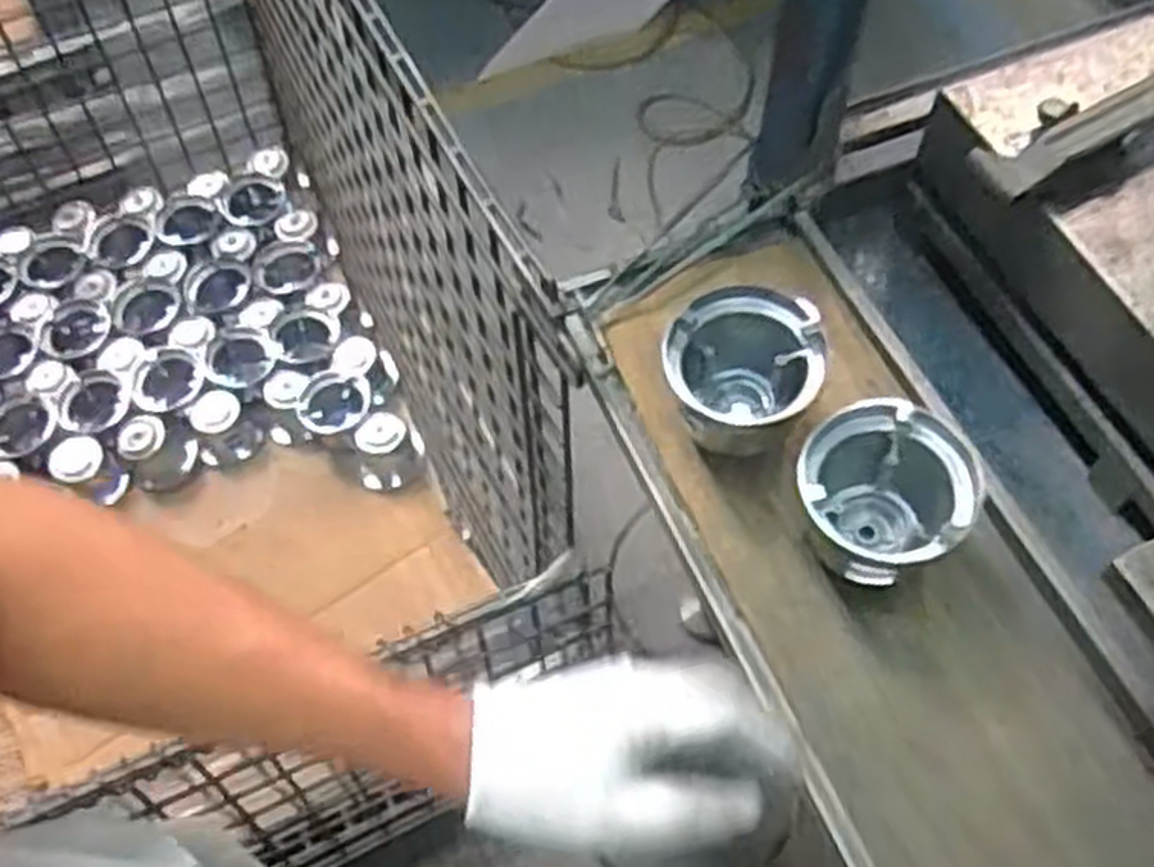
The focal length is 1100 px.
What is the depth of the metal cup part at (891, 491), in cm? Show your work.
Opposite edges: (796, 491), (986, 491)
Actual size: about 10.7 cm
Size in pixels = 986 - 796 = 190 px
Depth = focal length * actual size / size in pixels = 1100 * 10.7 / 190 = 61.9 cm
